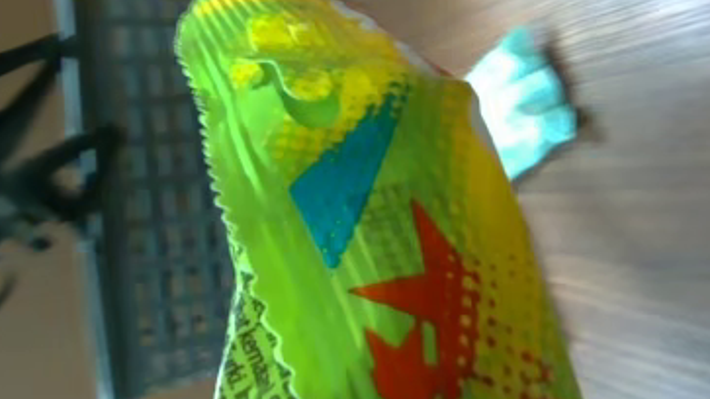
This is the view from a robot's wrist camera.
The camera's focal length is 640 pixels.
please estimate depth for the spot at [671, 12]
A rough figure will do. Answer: About 33 centimeters
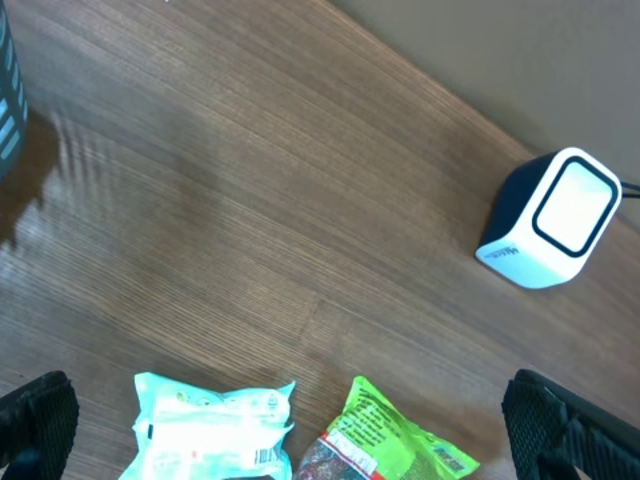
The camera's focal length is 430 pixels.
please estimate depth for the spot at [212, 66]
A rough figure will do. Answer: About 39 centimeters
